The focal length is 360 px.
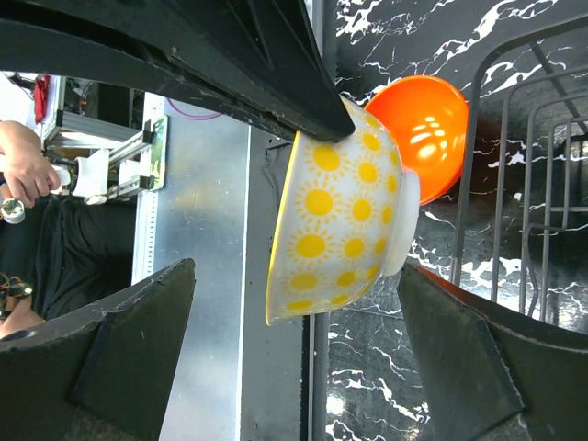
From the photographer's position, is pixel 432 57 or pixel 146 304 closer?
pixel 146 304

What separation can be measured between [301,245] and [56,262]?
42.43 inches

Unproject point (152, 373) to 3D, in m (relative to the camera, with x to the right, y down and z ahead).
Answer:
(-0.045, 0.046, 0.110)

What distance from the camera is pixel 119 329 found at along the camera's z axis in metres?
0.090

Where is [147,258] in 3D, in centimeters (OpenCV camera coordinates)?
(-33.4, 7.6, 79.9)

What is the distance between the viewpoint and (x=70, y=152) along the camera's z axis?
7.146 ft

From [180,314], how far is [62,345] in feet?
0.217

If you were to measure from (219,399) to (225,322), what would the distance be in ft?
0.391

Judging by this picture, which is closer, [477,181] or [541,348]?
[541,348]

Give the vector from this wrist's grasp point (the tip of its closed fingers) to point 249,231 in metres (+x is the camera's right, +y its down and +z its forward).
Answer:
(-0.069, -0.010, 0.383)

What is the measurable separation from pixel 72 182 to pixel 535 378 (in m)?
1.141

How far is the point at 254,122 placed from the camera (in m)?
0.123

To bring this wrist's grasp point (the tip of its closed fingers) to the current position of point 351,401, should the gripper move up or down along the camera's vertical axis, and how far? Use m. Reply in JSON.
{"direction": "down", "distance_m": 0.171}

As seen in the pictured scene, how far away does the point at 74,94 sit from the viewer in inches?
105.07

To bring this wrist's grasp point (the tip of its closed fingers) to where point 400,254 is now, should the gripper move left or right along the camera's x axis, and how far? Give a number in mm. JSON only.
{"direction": "right", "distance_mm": 45}

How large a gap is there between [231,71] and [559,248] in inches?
10.79

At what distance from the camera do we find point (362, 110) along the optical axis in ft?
0.486

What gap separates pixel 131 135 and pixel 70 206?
49.75 inches

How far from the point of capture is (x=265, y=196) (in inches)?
20.15

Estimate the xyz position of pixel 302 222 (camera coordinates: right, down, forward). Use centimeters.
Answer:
(0.2, -0.1, 12.4)

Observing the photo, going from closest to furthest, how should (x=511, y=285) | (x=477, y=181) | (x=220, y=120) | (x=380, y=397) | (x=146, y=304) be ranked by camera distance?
(x=146, y=304) < (x=511, y=285) < (x=477, y=181) < (x=380, y=397) < (x=220, y=120)

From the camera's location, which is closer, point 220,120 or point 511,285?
point 511,285

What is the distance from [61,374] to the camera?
6.8 cm

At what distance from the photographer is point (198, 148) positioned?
67.4cm

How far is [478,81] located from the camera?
207 millimetres

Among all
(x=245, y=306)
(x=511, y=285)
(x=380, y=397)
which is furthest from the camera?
(x=245, y=306)

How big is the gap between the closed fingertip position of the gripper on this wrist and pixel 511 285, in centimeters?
22.1
